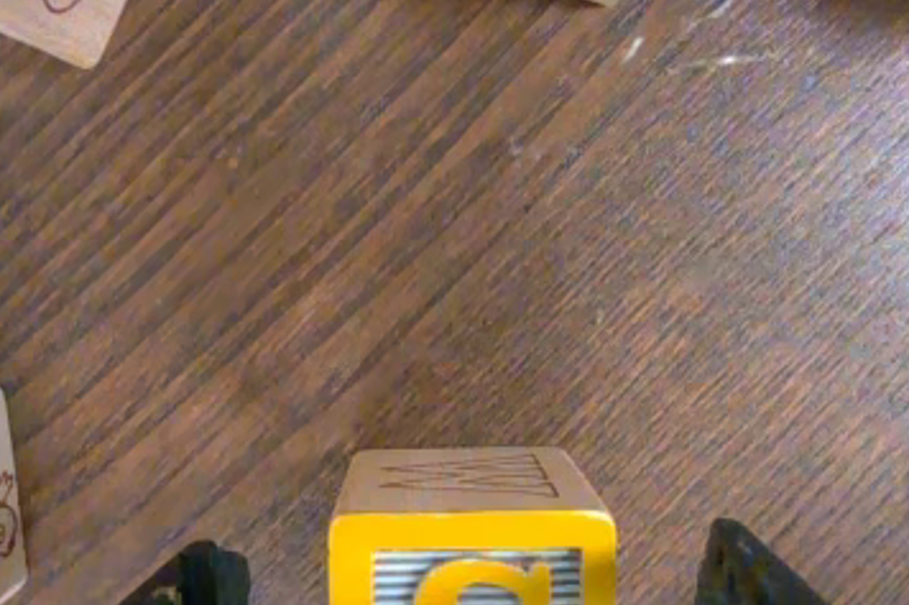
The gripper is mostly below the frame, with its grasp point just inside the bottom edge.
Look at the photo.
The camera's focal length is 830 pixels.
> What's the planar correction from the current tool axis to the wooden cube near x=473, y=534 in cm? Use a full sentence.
In the plane perpendicular to the gripper's axis, the tool must move to align with the wooden cube near x=473, y=534 by 0.4 cm to the right and 1.1 cm up.
